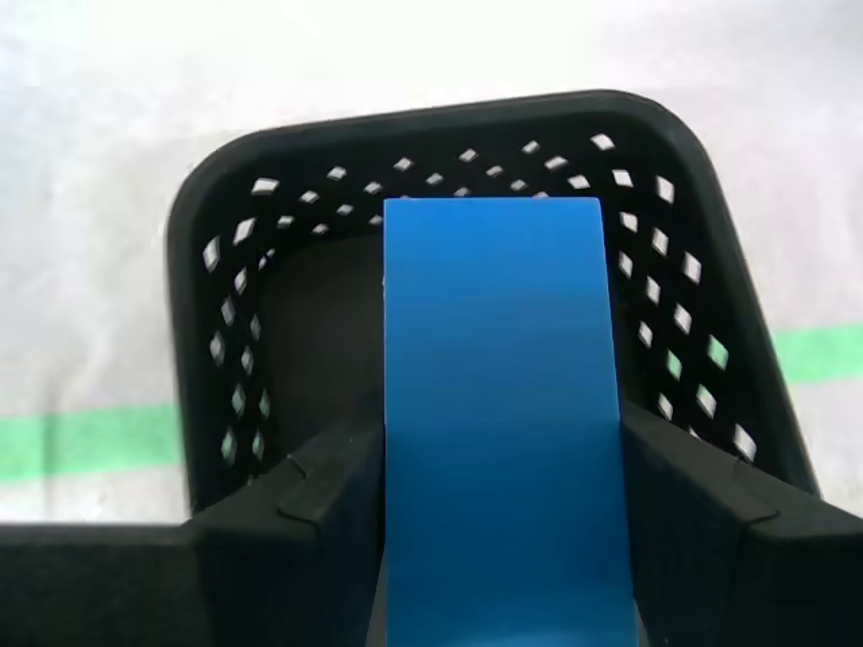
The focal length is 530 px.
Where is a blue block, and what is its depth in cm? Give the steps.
Position in the image: (507, 542)
Edge pixels: (386, 424), (618, 421)
Apparent size = √((618 - 386)² + (424 - 421)²) = 232 px
True size ≈ 3.9 cm
Depth = focal length × true size / apparent size = 530 × 3.9 / 232 = 8.9 cm
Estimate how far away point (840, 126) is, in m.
0.213
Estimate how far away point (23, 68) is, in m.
0.185
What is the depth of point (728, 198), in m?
0.202
